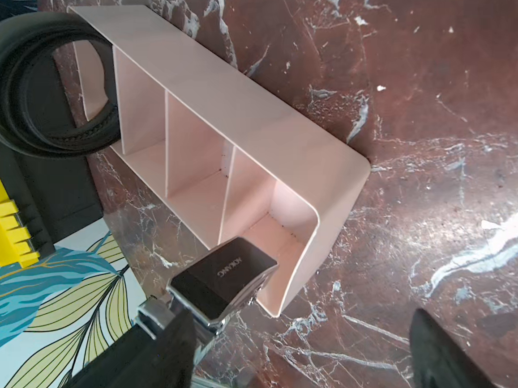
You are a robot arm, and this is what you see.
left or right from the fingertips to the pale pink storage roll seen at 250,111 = left
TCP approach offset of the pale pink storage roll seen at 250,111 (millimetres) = 146
